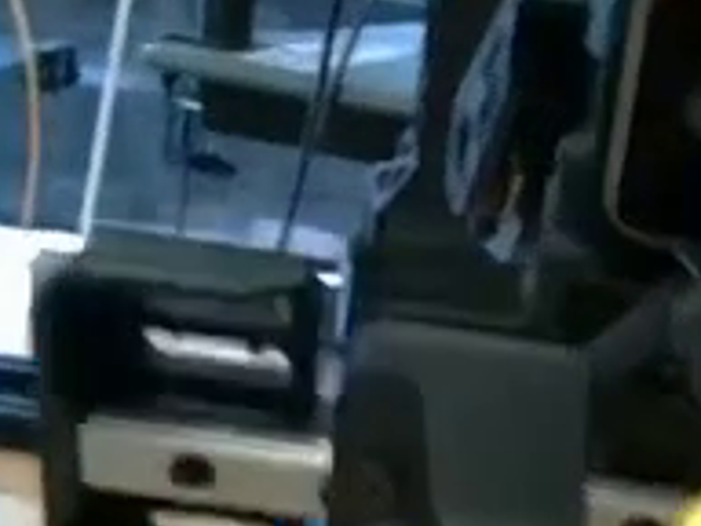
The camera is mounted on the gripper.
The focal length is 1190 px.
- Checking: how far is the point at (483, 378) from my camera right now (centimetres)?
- 13.6 cm
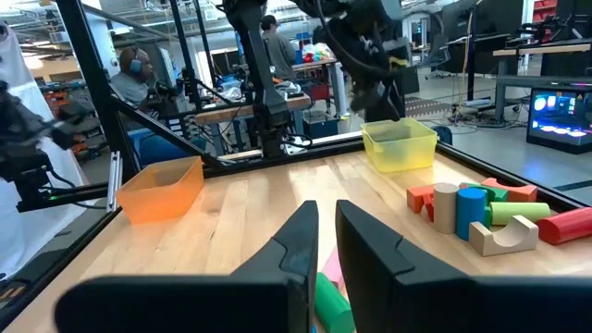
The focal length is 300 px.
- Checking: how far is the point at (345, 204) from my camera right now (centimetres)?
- 10.1 cm
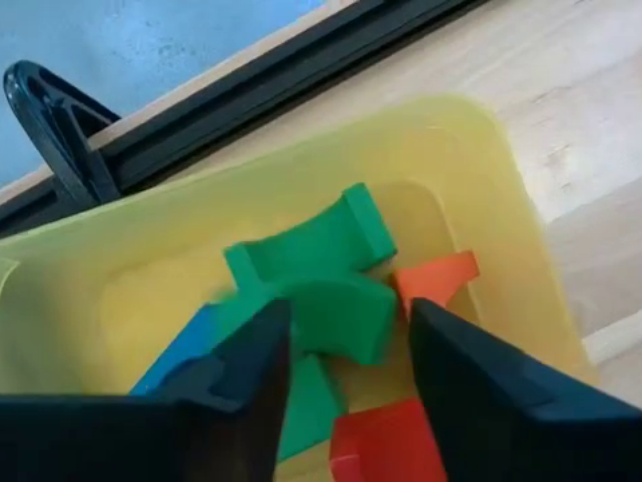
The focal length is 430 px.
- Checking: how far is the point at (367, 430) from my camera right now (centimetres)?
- 12.8 cm
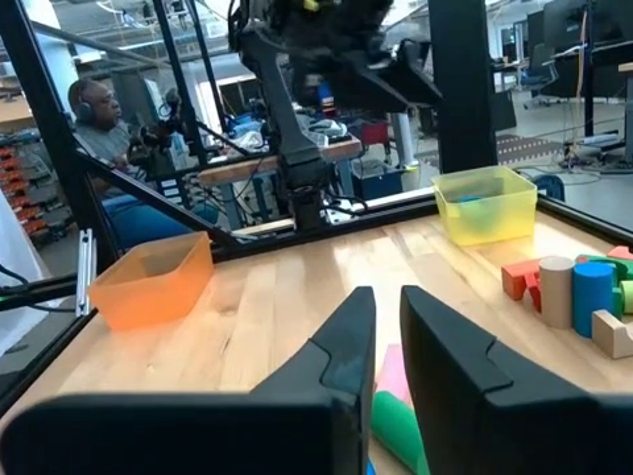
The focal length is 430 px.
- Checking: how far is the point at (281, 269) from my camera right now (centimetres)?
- 68.6 cm
